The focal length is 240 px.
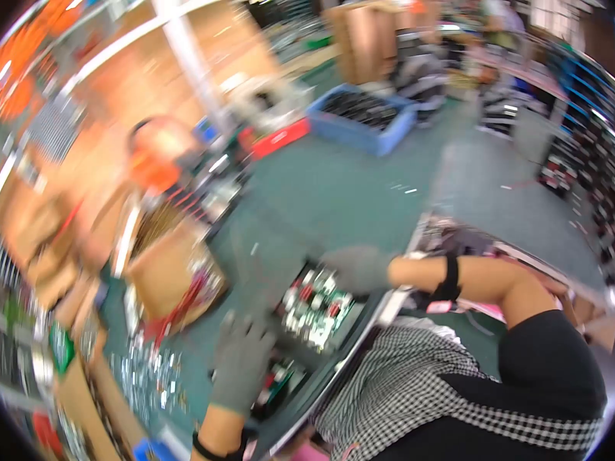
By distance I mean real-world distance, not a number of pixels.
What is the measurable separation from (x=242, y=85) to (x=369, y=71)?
0.46 metres

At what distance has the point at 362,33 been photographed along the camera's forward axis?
0.58 metres

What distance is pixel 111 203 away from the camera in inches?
21.62

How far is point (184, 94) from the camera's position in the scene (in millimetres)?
687

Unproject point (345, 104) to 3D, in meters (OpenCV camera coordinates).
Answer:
(0.109, -0.364, 0.609)

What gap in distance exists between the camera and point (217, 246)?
1.838 ft

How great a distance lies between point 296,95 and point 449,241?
769 mm

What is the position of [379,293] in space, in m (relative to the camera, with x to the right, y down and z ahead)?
(0.134, 0.119, 0.419)

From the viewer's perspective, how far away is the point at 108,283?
1.982 ft

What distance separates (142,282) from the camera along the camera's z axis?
0.47m

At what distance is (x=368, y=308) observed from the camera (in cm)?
40.5

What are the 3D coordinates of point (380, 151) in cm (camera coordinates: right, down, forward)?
(19.2, -20.6, 57.8)

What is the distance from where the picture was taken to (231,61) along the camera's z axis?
2.412ft

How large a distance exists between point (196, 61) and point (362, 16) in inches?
22.04

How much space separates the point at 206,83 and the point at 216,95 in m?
0.06

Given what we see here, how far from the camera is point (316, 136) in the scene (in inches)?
27.67

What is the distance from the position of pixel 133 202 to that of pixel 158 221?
98 mm
